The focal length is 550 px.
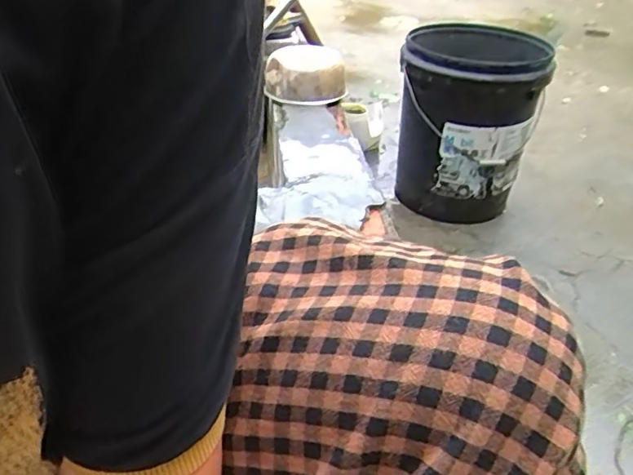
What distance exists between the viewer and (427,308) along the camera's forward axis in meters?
0.242

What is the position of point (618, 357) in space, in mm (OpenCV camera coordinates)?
(508, 202, 929)

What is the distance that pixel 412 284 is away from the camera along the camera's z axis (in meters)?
0.255

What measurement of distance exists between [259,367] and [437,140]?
1013 millimetres

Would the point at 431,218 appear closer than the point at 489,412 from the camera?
No

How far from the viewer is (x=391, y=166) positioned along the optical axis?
1.548m

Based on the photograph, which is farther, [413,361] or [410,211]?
[410,211]

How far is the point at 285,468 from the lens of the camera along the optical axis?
26.1cm

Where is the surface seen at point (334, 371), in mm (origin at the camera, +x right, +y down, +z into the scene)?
(8, 60, 248)

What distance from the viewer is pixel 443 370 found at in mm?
225

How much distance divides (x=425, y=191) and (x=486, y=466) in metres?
1.105

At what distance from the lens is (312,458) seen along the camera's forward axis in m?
0.252

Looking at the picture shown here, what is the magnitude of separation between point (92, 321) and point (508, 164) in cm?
116.9

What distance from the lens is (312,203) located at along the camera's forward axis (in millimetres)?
755

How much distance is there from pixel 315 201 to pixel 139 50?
1.960ft

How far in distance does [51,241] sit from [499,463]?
0.621ft

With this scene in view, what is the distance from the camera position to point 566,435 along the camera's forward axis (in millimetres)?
224

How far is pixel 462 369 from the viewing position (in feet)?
0.732

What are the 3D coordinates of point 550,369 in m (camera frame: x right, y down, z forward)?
(0.095, 0.054, 0.225)

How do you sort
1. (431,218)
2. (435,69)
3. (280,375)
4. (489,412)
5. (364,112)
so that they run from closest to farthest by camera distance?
(489,412), (280,375), (435,69), (431,218), (364,112)

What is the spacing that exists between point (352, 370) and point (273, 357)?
4.6 centimetres

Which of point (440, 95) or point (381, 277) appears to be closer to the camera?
point (381, 277)

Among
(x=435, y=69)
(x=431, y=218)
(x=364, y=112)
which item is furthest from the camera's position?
(x=364, y=112)
